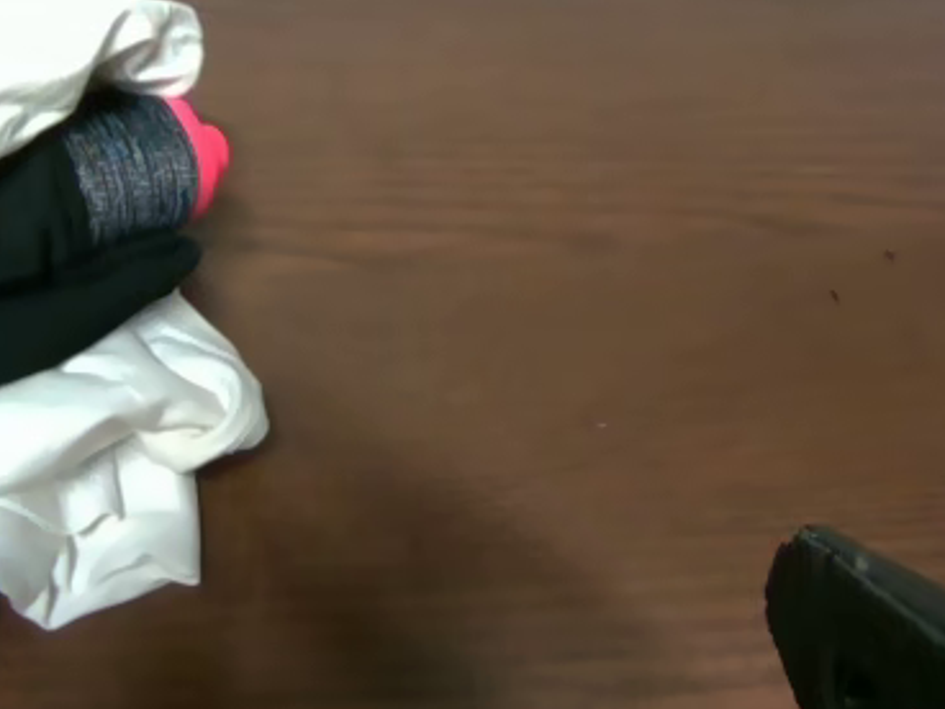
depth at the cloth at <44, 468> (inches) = 8.2
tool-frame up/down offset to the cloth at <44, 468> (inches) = 2.4 down
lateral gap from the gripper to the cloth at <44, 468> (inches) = 3.3 left
